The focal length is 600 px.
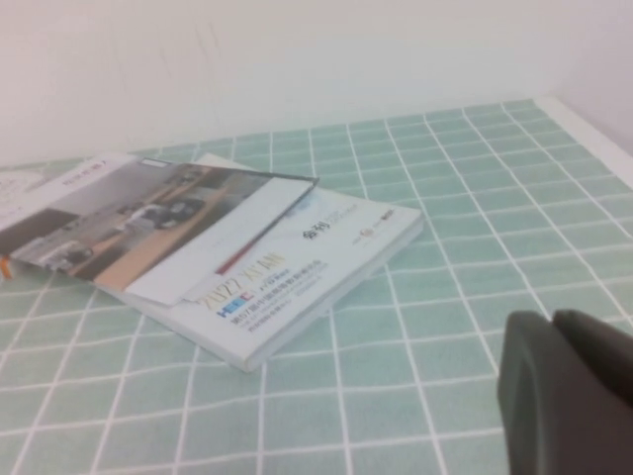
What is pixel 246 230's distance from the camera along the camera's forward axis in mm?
534

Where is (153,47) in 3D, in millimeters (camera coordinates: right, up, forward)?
(-189, 241, 735)

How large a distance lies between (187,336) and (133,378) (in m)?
0.047

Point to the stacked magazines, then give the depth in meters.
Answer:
[226, 246], 0.512 meters

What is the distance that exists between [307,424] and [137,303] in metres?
0.188

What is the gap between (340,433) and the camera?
1.119 ft

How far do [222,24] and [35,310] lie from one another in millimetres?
409

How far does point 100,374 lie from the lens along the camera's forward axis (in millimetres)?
416

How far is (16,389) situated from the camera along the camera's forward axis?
41.5cm

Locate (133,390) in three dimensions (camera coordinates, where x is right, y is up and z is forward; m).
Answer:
(-0.116, -0.097, 0.397)

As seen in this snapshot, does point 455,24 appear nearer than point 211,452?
No

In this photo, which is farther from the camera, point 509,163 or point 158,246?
point 509,163

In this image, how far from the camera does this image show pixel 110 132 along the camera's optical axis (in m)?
0.789

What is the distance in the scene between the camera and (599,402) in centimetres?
8.1

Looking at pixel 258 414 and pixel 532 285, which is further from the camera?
pixel 532 285

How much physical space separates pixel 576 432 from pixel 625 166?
0.582 m

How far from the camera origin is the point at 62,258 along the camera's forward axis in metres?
0.523

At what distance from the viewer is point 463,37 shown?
740 mm
